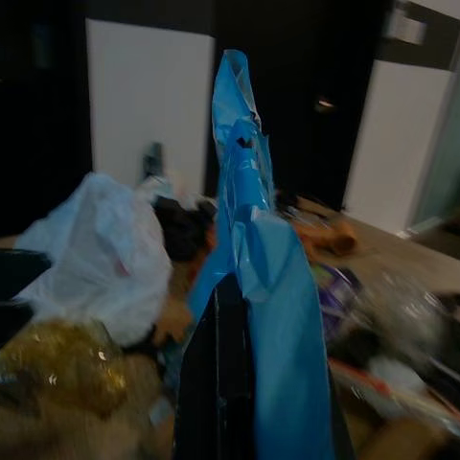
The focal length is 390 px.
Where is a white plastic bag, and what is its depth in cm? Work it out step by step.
Pixel: (102, 239)
Opposite edges: (25, 232), (168, 277)
Size in the image = sqrt((168 - 25)^2 + (277 - 232)^2) = 150 px
Real size: about 15.7 cm
Depth = focal length * real size / size in the image = 390 * 15.7 / 150 = 40.8 cm
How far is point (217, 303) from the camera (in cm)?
8.2
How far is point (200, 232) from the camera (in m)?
0.563
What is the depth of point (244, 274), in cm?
8.4
